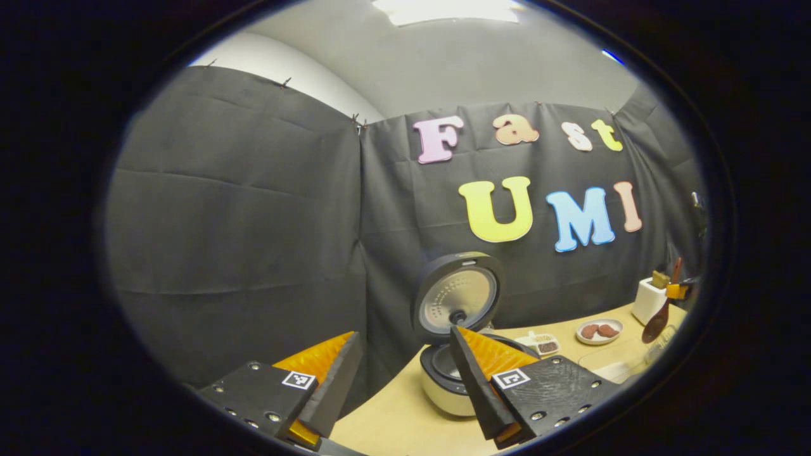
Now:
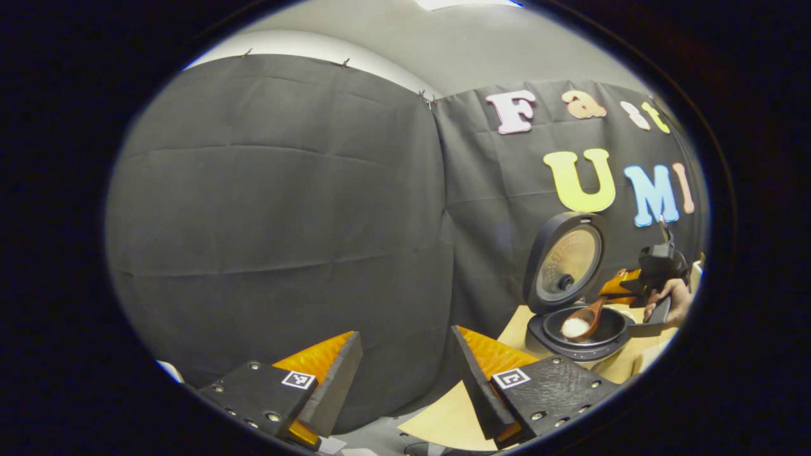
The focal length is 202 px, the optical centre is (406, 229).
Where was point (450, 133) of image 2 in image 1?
[372, 162]
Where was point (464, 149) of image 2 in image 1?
[383, 178]
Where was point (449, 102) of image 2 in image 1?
[377, 128]
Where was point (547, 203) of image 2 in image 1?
[458, 234]
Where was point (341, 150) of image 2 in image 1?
[258, 181]
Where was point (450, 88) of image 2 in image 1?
[390, 110]
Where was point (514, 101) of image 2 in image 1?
[441, 128]
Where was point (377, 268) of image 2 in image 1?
[287, 296]
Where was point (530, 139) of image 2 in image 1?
[448, 168]
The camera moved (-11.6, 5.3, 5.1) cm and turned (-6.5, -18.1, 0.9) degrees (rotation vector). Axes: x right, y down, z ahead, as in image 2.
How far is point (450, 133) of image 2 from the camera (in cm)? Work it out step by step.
In image 1: (372, 162)
Lens distortion: too large to triangulate
Depth by eye ≈ 105.6 cm
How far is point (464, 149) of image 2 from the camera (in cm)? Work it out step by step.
In image 1: (383, 178)
Lens distortion: too large to triangulate
Depth by eye ≈ 101.0 cm
